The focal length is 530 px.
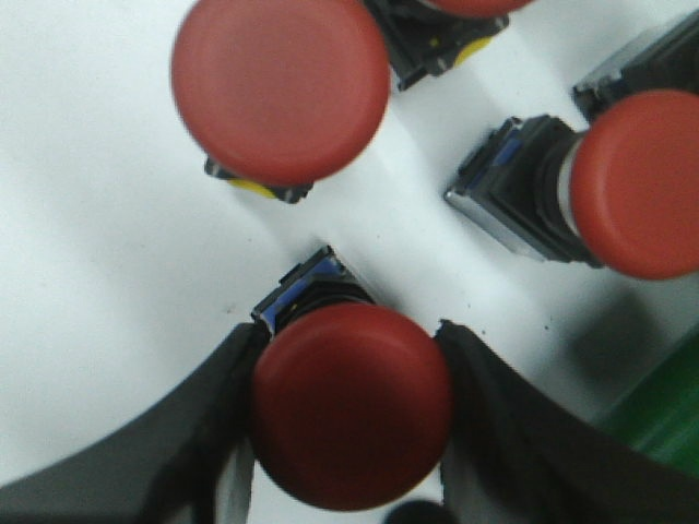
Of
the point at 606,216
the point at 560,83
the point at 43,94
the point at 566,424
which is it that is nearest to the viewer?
the point at 566,424

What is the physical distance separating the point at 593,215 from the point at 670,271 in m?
0.020

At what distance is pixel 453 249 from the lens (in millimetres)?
179

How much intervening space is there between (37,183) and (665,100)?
0.533ft

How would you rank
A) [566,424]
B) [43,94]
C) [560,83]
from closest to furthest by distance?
[566,424] < [43,94] < [560,83]

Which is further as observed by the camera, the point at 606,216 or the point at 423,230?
the point at 423,230

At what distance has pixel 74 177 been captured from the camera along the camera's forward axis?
0.160 meters

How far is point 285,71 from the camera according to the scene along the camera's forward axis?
93 millimetres

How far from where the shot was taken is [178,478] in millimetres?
65

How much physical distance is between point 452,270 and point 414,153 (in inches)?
1.61

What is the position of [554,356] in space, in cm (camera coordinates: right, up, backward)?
(7.1, -4.1, -18.7)

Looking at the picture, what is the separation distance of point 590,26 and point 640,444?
0.434 feet

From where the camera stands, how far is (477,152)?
0.549 ft

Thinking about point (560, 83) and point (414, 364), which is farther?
point (560, 83)

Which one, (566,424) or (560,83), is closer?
(566,424)

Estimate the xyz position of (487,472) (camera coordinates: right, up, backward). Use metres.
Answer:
(0.022, -0.038, -0.087)

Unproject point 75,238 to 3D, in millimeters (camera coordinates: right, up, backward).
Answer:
(-82, 0, -161)

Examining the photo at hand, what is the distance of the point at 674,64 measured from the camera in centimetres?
14.0

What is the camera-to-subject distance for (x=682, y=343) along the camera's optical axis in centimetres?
12.9

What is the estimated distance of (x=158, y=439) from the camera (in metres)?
0.073

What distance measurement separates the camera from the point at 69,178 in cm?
16.0

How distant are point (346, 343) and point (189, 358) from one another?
3.46 inches

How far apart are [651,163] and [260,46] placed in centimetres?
7.6
